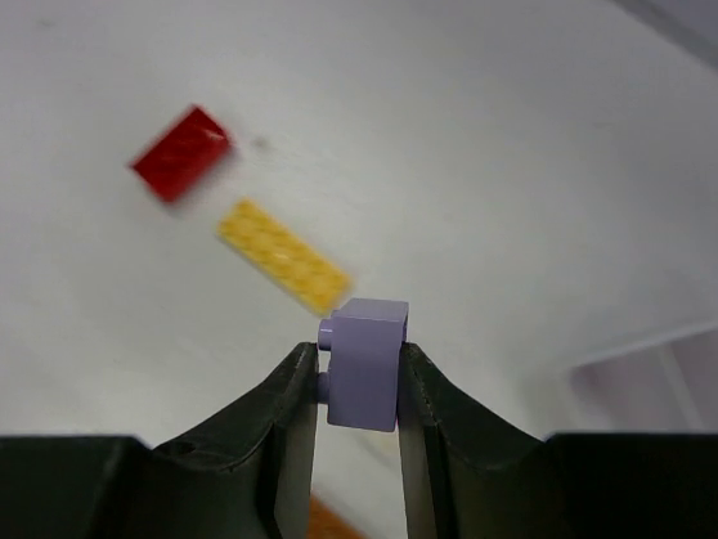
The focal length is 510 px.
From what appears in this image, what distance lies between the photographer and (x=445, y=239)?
35.2 centimetres

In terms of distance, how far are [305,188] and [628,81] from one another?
9.86 inches

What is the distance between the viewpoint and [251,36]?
0.381 metres

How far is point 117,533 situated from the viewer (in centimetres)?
3.6

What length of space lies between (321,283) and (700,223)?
26.9cm

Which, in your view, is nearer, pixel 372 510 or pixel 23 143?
pixel 372 510

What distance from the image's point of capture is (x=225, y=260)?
348 mm

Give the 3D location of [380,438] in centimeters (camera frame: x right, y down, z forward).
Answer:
(1.4, 11.0, 32.7)

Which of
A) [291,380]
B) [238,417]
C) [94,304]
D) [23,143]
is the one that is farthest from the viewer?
[23,143]

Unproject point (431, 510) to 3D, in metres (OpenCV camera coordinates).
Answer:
(0.010, 0.032, 0.066)

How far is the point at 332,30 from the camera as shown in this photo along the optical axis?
38.2 cm

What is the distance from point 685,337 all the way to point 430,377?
30.8 centimetres

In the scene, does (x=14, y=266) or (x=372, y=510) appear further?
(x=14, y=266)

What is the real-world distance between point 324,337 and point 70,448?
0.107 meters

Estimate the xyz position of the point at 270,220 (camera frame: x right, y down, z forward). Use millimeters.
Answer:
(-60, -33, 345)

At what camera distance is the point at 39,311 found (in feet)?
1.120

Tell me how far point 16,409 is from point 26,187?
155mm

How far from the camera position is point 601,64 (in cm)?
37.7

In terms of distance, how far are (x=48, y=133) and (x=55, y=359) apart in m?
0.164

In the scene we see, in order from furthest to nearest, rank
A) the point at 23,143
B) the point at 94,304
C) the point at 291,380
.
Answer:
the point at 23,143 → the point at 94,304 → the point at 291,380

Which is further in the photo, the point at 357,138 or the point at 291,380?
the point at 357,138

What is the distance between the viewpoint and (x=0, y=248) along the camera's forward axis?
0.350 meters

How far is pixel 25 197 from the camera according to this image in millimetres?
357
